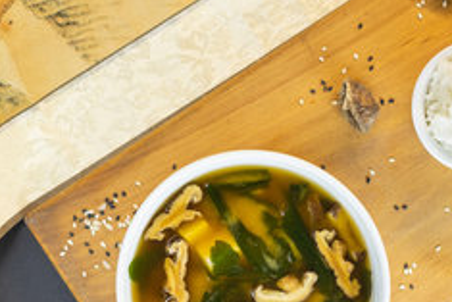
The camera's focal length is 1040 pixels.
**Would you say the miso soup at x=251, y=285 sits under 100 cm away from the camera? (Y/N)**
Y

**At what distance from the camera does the spot at x=299, y=176 appear? (Unit: cm)**
57.4 cm

**Next, the distance between the miso soup at x=251, y=285 and the spot at x=451, y=174. (Unit: cm)**
13.2 cm

**How far would I have to move to get from the spot at x=345, y=27 to the spot at x=291, y=208 in a straight line? (Unit: cm)**
11.2 cm

**Looking at this photo, what's the depth of the spot at x=451, y=174? (Unit: cm)**
60.1 cm

